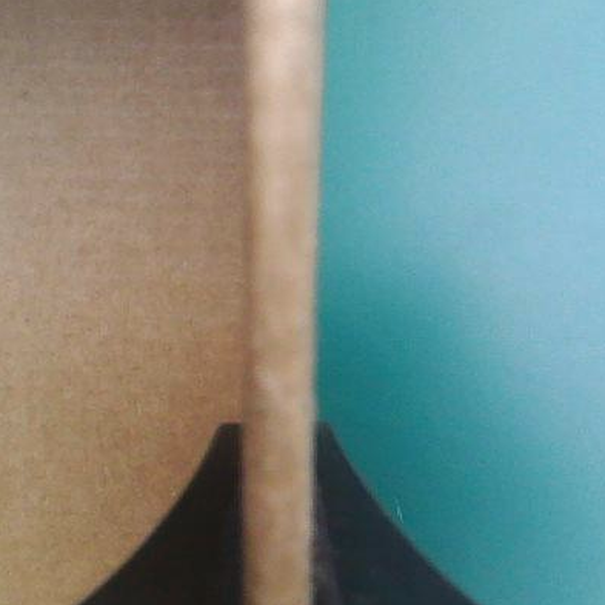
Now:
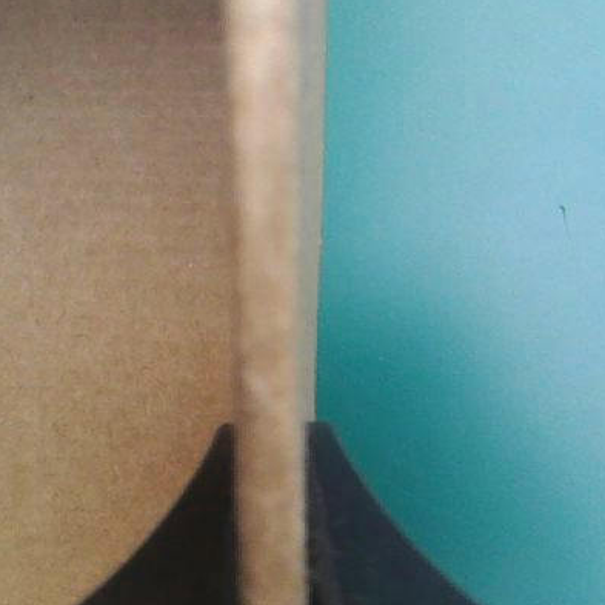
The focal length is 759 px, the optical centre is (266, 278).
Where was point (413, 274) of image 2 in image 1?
[470, 231]
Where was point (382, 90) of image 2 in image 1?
[448, 33]
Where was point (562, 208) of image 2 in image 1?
out of view
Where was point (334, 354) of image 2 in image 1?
[382, 310]
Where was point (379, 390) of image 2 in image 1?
[427, 349]
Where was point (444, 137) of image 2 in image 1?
[512, 87]
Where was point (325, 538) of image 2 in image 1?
on the gripper
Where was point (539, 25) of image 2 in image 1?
out of view
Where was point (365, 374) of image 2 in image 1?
[413, 333]
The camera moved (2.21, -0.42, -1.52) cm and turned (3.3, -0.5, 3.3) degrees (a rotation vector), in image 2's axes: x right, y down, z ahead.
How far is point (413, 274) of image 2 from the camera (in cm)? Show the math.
Match in image 1: (470, 231)
Lens distortion: small
Without the rotation = (470, 231) rotated by (-3.3, 0.5, -3.3) degrees = (475, 263)
Shift in x = 475 − 413 = 62 px
Pixels from centre = 475 − 266 = 209 px
Depth = (focal length × move right − pixels from centre × move ahead) / shift = (759 × 2.21 − 209 × (-1.52)) / 62 = (1677.39 − (-317.68)) / 62 = 1995.07 / 62 = 32.2 cm
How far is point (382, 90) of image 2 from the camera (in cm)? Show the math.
Match in image 1: (448, 33)
Lens distortion: small
Without the rotation = (448, 33) rotated by (-3.3, 0.5, -3.3) degrees = (439, 70)
Shift in x = 439 − 382 = 57 px
Pixels from centre = 439 − 266 = 173 px
Depth = (focal length × move right − pixels from centre × move ahead) / shift = (759 × 2.21 − 173 × (-1.52)) / 57 = (1677.39 − (-262.96)) / 57 = 1940.35 / 57 = 34.0 cm
